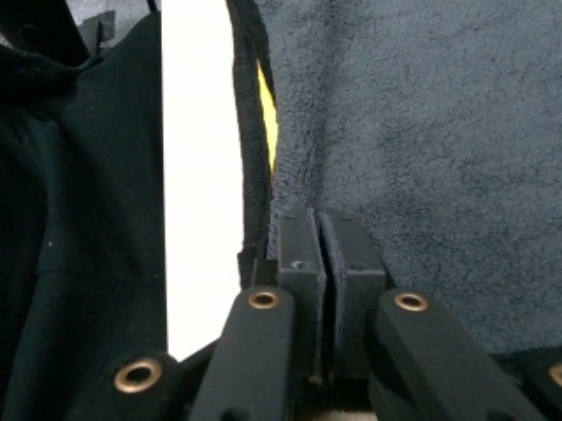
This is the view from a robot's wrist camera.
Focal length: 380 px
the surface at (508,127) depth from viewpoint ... 118 millimetres
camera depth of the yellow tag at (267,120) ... 147 millimetres
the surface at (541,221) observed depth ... 98 millimetres
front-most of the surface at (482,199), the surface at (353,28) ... The surface at (482,199)
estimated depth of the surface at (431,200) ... 108 millimetres
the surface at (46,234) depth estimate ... 198 millimetres
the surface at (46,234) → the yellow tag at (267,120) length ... 137 millimetres
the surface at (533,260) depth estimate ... 95 millimetres
